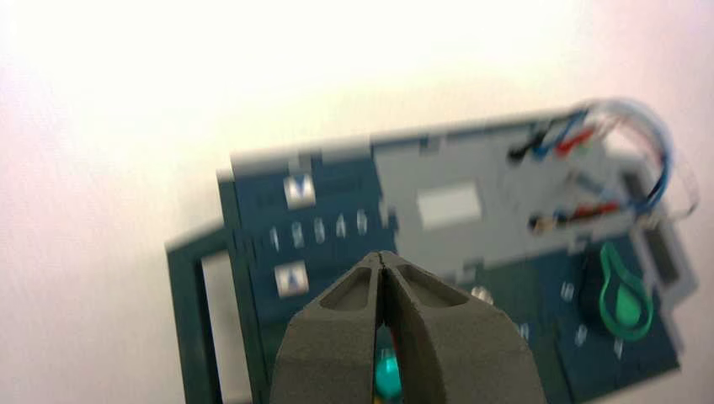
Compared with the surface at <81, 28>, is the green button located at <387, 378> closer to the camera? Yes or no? yes
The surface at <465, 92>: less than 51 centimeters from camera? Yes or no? yes
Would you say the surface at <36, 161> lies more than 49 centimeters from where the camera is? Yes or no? no
